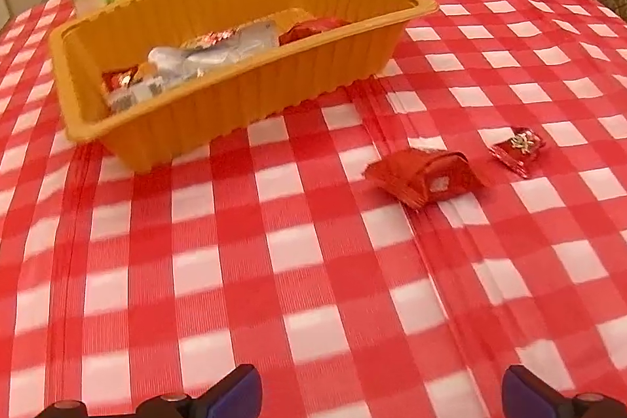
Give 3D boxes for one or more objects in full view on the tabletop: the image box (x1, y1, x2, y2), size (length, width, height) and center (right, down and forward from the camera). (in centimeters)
- red snack packet: [364, 148, 483, 208], [5.8, 3.9, 3.0], [6.5, -2.1, 28.5] cm

